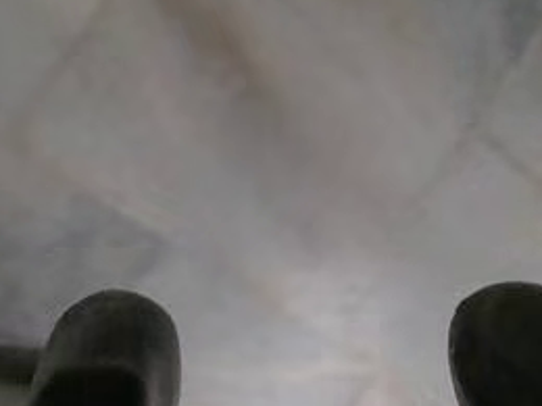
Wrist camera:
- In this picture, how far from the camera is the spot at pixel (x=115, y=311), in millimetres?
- 95mm
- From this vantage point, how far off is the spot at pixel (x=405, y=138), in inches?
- 25.1in
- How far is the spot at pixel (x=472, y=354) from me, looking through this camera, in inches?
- 3.8in
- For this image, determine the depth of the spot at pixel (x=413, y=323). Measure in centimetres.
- 63.0cm
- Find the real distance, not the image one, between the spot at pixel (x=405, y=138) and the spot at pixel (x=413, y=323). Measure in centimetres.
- 13.7cm
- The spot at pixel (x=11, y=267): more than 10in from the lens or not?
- yes
